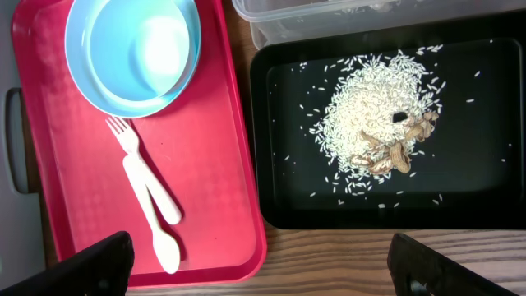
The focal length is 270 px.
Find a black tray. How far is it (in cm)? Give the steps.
Pixel: (475, 139)
Endpoints: (388, 29), (388, 227)
Size in the image = 227 - 29 = 198 px
Real size ≈ 19.4 cm
Distance = focal length · real size / size in the image = 270 · 19.4 / 198 = 26.5 cm
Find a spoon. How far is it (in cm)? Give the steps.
Pixel: (165, 243)
Endpoints: (133, 157), (175, 272)
Size in the image = √((175 - 133)² + (272 - 157)²) = 122 px
Real size ≈ 15.4 cm
Distance = focal length · real size / size in the image = 270 · 15.4 / 122 = 34.1 cm
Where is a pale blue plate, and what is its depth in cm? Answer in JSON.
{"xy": [128, 94], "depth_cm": 32.4}
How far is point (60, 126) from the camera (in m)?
0.369
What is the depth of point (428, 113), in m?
0.265
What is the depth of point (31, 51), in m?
0.366
